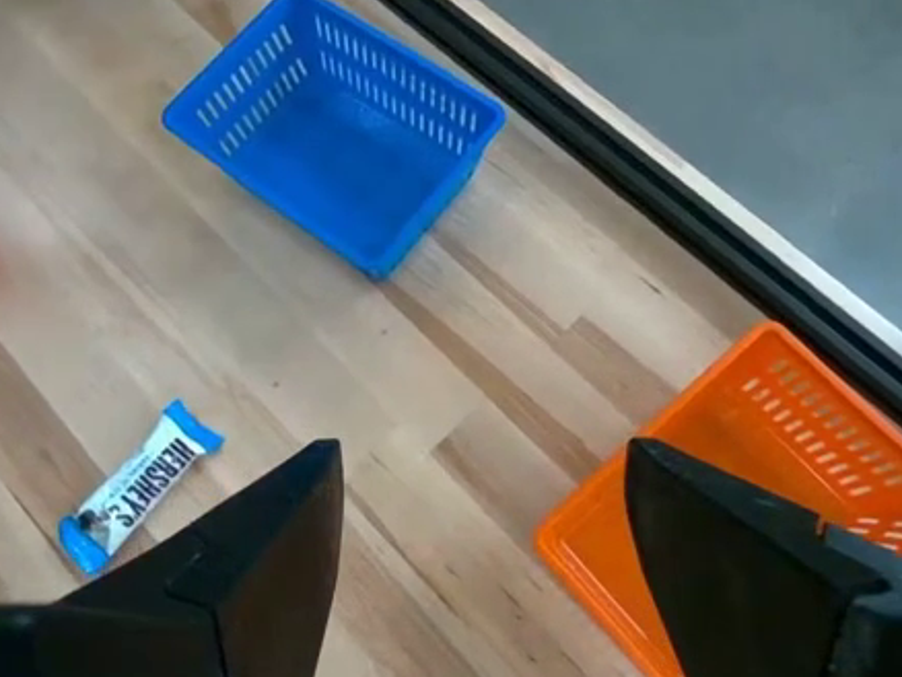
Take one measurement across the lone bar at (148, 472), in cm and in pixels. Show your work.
True span ~ 9.2 cm
Edge pixels: (70, 556), (199, 420)
Apparent span = sqrt((199 - 70)**2 + (556 - 420)**2) = 187 px
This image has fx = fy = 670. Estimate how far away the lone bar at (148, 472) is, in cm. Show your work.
Distance = focal length * true span / apparent span = 670 * 9.2 / 187 = 33.0 cm
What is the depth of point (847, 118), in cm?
137.4
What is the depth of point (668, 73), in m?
1.426
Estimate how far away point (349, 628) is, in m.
0.332
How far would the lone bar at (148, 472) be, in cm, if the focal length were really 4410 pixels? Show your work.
Distance = focal length * true span / apparent span = 4410 * 9.2 / 187 = 217.0 cm
